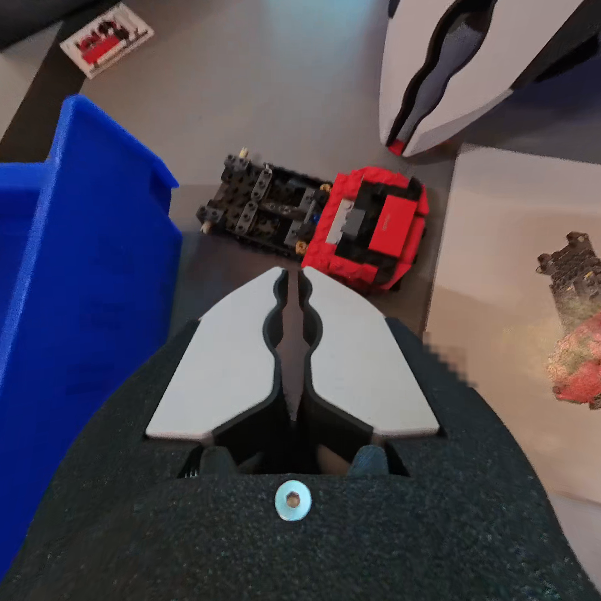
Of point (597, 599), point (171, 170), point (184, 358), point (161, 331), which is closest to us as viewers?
point (597, 599)

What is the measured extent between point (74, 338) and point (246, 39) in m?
0.258

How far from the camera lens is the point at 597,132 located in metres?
0.186

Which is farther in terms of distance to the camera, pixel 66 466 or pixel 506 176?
pixel 506 176

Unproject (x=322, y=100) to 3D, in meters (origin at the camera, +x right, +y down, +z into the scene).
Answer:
(0.015, -0.144, 0.212)

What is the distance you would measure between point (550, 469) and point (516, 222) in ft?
0.424

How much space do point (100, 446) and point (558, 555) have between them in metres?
0.082

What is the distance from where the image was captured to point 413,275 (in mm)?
178

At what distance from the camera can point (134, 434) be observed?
6.4 centimetres

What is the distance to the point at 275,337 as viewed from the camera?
104 millimetres

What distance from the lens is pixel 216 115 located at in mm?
217

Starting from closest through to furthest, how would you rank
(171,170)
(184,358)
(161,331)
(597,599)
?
(597,599), (184,358), (161,331), (171,170)

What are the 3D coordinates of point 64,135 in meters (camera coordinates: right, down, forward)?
(-0.071, -0.049, 0.087)

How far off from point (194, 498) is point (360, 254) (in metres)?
0.129

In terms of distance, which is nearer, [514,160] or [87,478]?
[87,478]

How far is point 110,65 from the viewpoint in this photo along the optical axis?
23.8cm

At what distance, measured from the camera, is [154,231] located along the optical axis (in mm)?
150

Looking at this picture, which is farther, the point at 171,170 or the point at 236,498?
the point at 171,170

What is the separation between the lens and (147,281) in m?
0.147

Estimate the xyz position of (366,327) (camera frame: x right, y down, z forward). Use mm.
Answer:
(20, 8, 92)

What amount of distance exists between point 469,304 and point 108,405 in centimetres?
17.2

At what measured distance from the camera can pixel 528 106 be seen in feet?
0.638

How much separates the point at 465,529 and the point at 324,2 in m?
0.329
